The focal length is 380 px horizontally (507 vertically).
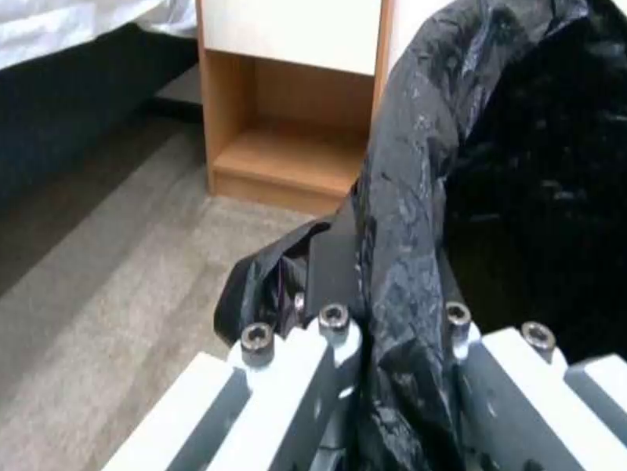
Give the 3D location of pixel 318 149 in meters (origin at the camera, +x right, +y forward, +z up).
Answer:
(0.015, 1.028, 0.175)

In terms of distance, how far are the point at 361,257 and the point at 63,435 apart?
59.3 centimetres

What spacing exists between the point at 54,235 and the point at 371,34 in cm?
72.2

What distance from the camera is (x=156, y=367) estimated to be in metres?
0.620

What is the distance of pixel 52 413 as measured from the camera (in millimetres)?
560

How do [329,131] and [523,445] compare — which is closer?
[523,445]

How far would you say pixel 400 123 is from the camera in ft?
0.372

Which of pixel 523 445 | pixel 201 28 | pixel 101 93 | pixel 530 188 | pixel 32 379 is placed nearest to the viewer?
pixel 523 445

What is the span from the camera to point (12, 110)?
536 mm

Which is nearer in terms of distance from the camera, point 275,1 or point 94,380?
point 94,380

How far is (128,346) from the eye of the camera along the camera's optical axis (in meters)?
0.645

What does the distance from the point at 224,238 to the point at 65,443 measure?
0.408 meters

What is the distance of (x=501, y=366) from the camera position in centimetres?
7.7

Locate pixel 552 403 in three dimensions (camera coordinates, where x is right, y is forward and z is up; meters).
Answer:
(0.044, 0.068, -0.023)

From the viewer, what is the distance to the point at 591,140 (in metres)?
0.171

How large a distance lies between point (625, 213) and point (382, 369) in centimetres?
16.9

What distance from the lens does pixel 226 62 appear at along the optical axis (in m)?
0.933

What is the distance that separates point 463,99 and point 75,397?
639mm

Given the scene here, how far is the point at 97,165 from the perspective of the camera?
1.023m

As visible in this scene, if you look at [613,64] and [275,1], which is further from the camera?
[275,1]

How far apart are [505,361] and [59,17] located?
63.7 cm

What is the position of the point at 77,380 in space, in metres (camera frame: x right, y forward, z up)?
(-0.357, 0.598, -0.164)

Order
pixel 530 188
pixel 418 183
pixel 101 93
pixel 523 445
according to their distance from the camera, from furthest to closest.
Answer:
pixel 101 93, pixel 530 188, pixel 418 183, pixel 523 445
